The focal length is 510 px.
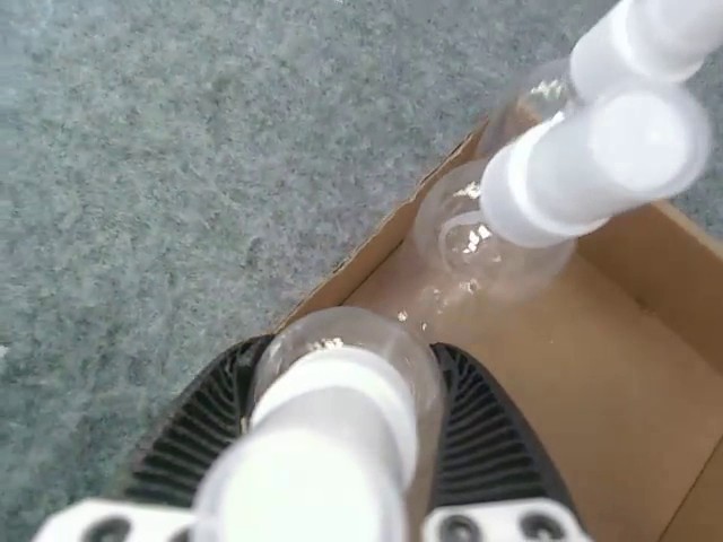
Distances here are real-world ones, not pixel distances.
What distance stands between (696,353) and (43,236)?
28.5 centimetres

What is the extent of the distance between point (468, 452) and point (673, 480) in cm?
16.3

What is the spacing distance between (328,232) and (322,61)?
94 millimetres

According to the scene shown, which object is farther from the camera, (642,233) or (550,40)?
(550,40)

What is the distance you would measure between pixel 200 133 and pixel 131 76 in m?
0.046

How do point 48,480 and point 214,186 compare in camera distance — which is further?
point 214,186

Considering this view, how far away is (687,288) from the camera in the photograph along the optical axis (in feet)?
0.685

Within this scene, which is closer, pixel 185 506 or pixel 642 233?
pixel 185 506

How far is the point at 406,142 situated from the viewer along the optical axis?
0.807 ft

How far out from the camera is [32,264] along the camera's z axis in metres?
0.206

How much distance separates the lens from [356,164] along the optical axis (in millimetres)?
239

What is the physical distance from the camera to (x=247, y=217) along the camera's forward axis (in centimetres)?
22.3

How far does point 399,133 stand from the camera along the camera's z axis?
0.247m

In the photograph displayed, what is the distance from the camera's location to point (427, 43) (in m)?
0.270

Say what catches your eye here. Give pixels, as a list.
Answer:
- clear bottle [339, 334]

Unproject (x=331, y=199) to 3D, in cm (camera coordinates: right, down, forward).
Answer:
(-1.8, -3.3, 23.1)

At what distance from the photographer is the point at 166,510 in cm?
7.8

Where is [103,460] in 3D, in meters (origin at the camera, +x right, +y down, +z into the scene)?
(-0.098, 0.068, 0.186)
